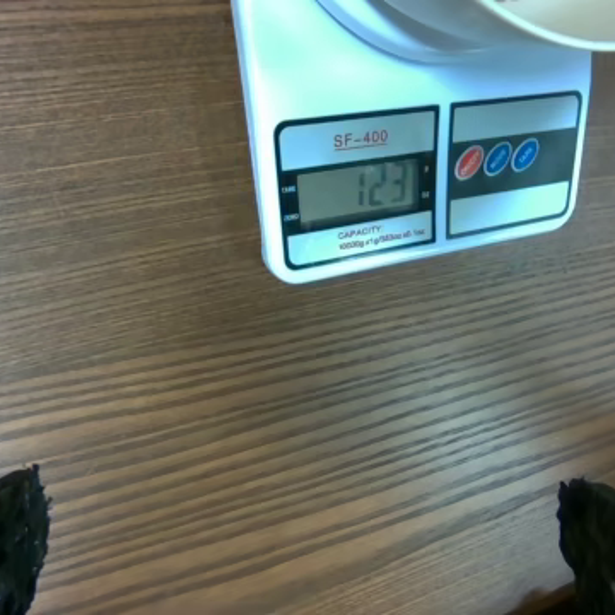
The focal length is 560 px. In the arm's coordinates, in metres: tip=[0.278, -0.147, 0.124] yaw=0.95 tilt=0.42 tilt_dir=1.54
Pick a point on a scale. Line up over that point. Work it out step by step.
Scale: at (415, 125)
Going straight down, the gripper lands at: (192, 317)
Offset right in the picture ≈ 0.085 m
Offset up in the picture ≈ 0.075 m
Picture right, in the arm's axes = (cos(yaw), sin(yaw)) = (cos(0.95), sin(0.95)) = (0.582, 0.813)
Picture up, in the arm's axes = (-sin(yaw), cos(yaw)) = (-0.813, 0.582)
Move = offset right * picture right + offset up * picture up = 0.085 * (0.582, 0.813) + 0.075 * (-0.813, 0.582) = (-0.012, 0.113) m
Goal = tip + move = (0.278, -0.147) + (-0.012, 0.113) = (0.266, -0.034) m
Length of the move = sqrt((-0.012)^2 + 0.113^2) = 0.114 m
Lined up to begin with (within 0.02 m)? 0.114 >= 0.02, so no
